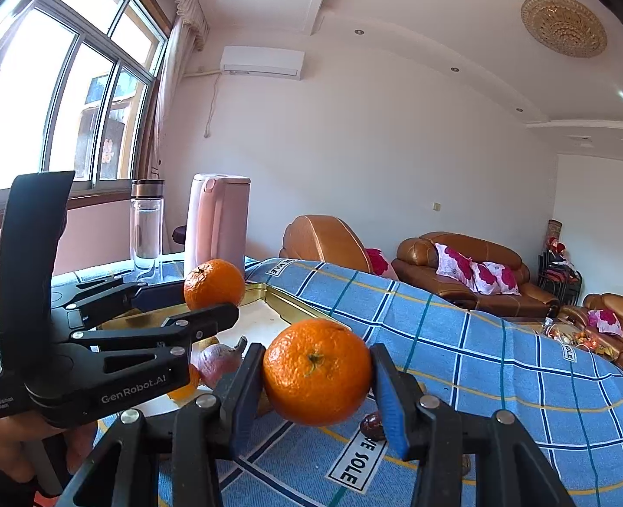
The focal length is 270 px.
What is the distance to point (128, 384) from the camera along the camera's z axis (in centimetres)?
8.1

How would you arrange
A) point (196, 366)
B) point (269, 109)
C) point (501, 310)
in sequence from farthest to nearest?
1. point (269, 109)
2. point (501, 310)
3. point (196, 366)

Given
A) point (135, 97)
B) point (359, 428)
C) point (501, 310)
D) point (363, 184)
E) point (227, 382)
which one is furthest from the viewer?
point (363, 184)

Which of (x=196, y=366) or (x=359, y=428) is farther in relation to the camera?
(x=196, y=366)

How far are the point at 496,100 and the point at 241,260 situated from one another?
3870 mm

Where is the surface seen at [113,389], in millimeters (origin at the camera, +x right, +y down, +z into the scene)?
(-81, 52, 75)

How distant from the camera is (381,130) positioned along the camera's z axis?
8.242 feet

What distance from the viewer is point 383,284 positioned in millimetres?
496

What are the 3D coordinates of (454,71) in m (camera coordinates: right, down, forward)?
(1.655, -2.214, 2.268)

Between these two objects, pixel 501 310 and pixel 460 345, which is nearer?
pixel 460 345

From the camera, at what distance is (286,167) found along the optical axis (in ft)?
8.168

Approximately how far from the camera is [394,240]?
9.137 ft

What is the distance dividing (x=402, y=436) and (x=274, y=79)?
2856 millimetres

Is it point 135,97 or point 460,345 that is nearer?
point 460,345

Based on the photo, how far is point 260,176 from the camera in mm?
2481

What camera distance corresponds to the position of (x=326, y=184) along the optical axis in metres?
2.574

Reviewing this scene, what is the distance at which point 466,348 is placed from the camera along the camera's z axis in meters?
0.352

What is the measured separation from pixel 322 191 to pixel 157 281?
228.3 centimetres

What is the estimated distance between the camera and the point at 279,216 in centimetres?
259.1

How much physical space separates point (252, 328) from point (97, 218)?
1.579m

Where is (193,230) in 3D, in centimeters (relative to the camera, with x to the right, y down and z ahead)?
(-23.4, -5.0, 49.4)

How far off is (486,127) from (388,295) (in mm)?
3471

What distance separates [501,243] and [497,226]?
10.07 inches
